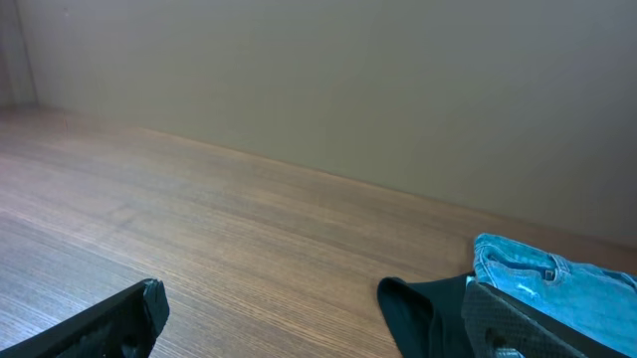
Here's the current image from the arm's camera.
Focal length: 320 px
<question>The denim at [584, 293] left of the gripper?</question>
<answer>No</answer>
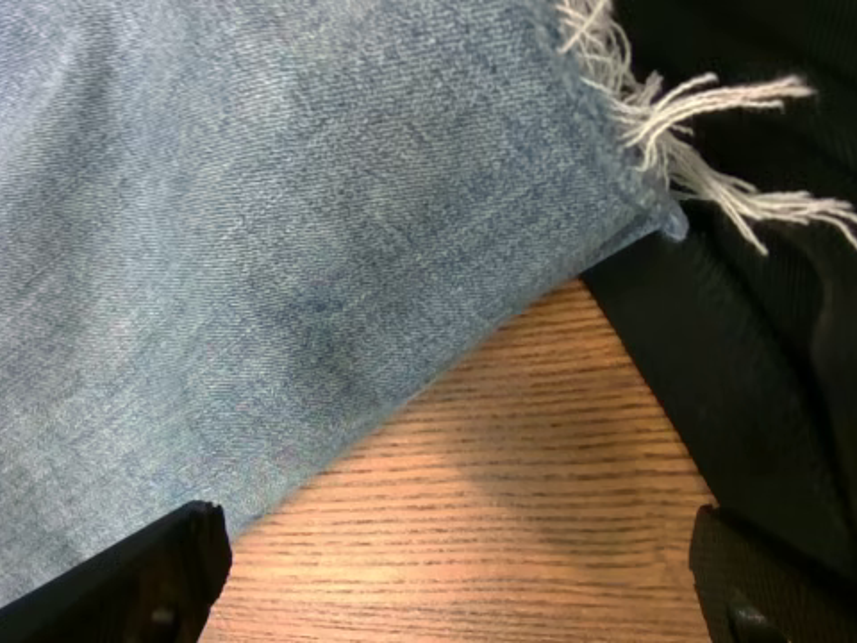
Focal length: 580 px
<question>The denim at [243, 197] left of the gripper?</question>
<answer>Yes</answer>
